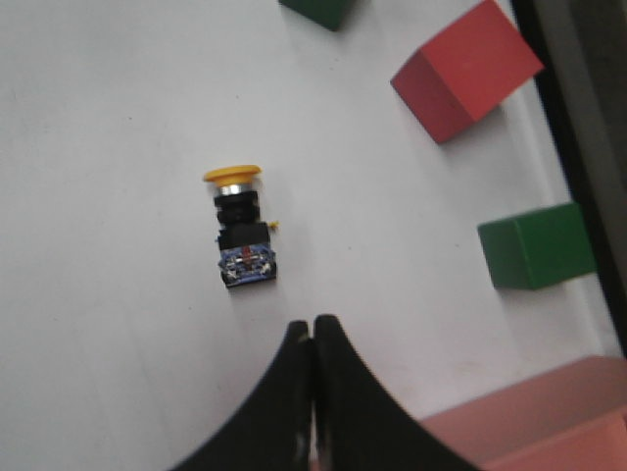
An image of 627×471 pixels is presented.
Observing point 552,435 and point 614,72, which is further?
point 614,72

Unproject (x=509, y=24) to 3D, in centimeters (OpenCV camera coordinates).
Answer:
(12.4, -12.4, 30.3)

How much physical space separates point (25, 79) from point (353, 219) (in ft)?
0.775

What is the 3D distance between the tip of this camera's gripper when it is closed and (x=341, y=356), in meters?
0.025

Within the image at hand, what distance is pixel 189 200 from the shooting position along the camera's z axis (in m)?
0.331

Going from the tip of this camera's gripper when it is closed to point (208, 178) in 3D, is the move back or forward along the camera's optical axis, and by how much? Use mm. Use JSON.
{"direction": "forward", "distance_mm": 188}

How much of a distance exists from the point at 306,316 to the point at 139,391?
0.120 metres

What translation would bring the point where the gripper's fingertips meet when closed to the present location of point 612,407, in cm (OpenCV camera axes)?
(15.8, 6.6, 14.3)

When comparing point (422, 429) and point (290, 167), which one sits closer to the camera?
point (422, 429)

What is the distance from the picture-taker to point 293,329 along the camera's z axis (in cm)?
10.8

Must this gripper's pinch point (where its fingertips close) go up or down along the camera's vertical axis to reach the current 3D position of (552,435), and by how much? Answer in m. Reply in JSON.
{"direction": "down", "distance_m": 0.077}

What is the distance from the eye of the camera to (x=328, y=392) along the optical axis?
8.2cm

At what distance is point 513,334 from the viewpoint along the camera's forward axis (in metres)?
0.361

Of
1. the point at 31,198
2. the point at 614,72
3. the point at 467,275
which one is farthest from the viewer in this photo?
the point at 467,275

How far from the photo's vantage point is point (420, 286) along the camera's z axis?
0.353 m

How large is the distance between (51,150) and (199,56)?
4.56 inches

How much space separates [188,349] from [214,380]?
2.7cm

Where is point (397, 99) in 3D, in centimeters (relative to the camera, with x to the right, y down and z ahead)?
(6.4, -9.1, 35.5)

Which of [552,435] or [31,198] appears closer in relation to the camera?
[552,435]

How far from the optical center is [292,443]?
6.7cm

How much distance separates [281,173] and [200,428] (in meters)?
0.181

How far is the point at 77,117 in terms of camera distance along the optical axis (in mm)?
321

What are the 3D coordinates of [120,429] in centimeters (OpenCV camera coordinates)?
(-12.3, 13.3, 31.6)

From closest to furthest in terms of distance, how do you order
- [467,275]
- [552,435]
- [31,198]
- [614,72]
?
[552,435] → [614,72] → [31,198] → [467,275]

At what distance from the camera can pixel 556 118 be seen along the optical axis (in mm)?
357

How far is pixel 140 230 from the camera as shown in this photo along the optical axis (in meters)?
0.324

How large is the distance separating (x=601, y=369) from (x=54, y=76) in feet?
1.338
